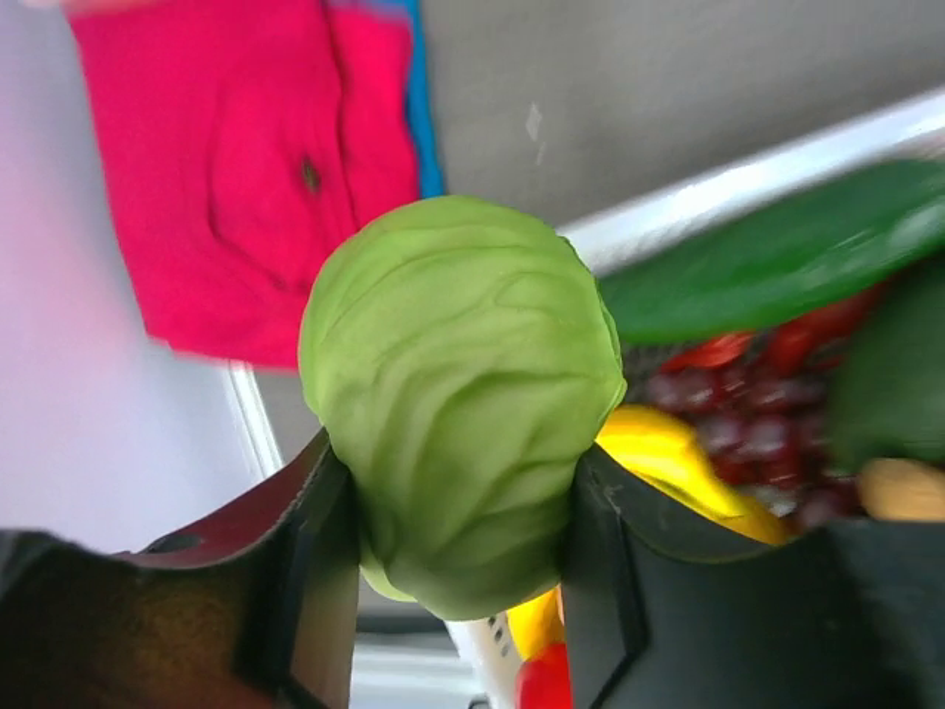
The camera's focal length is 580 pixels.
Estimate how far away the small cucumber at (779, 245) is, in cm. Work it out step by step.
Actual size: about 4.3 cm
Edges: (764, 207), (806, 312)
Size in pixels = sqrt((806 - 764)^2 + (312 - 207)^2) = 113 px
Depth = focal length * actual size / size in pixels = 580 * 4.3 / 113 = 22.1 cm
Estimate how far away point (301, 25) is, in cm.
30.0
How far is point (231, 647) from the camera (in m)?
0.060
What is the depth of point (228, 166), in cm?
35.1
